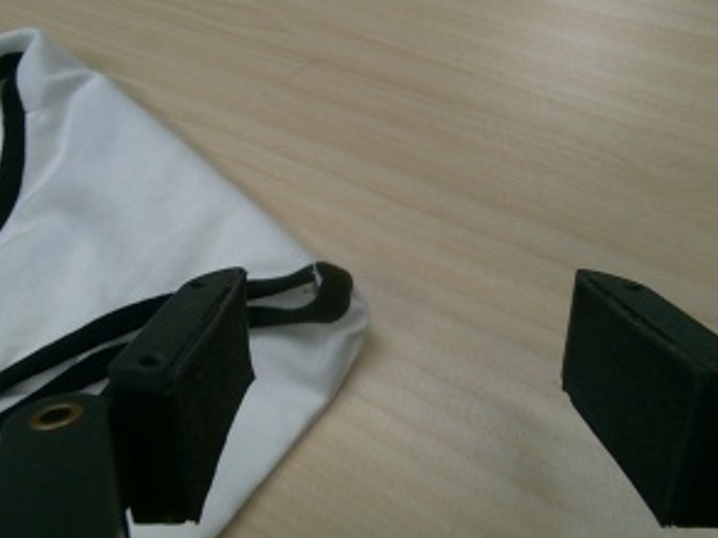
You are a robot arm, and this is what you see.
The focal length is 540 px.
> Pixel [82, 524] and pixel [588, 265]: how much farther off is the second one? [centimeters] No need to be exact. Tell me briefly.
The range offset of pixel [588, 265] beyond pixel [82, 524] is 11 cm.
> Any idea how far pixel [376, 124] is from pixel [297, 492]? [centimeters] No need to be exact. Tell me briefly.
A string stretched from pixel [376, 124] to pixel [297, 492] would measure 13 cm.
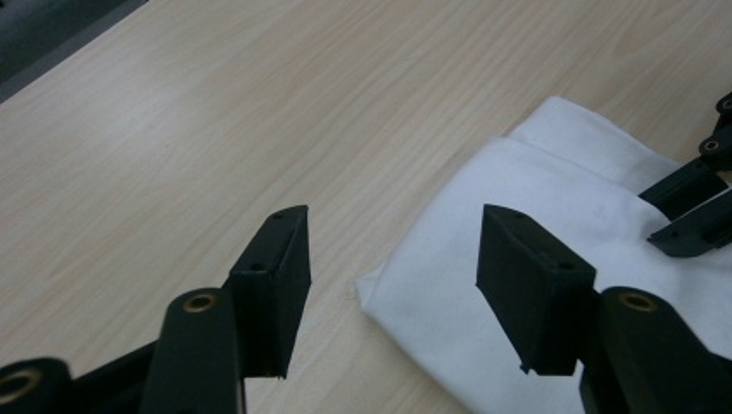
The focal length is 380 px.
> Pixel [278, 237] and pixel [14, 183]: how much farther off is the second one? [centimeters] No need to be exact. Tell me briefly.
The range offset of pixel [14, 183] beyond pixel [278, 237] is 18 cm.
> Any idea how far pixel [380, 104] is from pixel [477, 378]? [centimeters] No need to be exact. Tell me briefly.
A string stretched from pixel [380, 104] to pixel [477, 378] would measure 18 cm.
